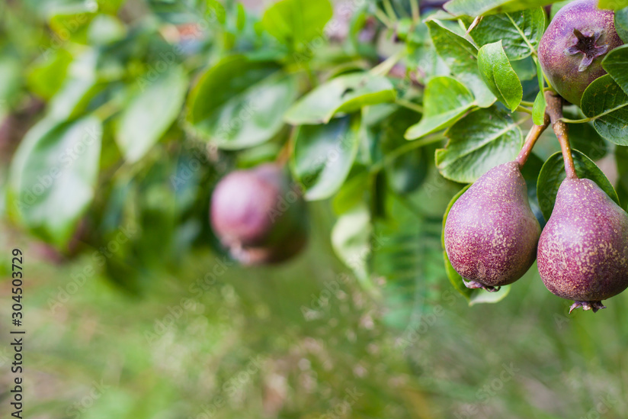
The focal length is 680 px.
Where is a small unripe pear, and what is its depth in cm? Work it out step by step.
Position in the image: (587, 246)
Endpoints: (583, 179), (594, 311)
Size in the image = √((594 − 583)² + (311 − 179)²) = 132 px
Real size ≈ 5.4 cm
Depth = focal length × real size ÷ size in the image = 680 × 5.4 ÷ 132 = 27.8 cm
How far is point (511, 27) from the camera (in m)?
0.329
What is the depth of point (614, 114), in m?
0.308
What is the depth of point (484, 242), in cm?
28.6
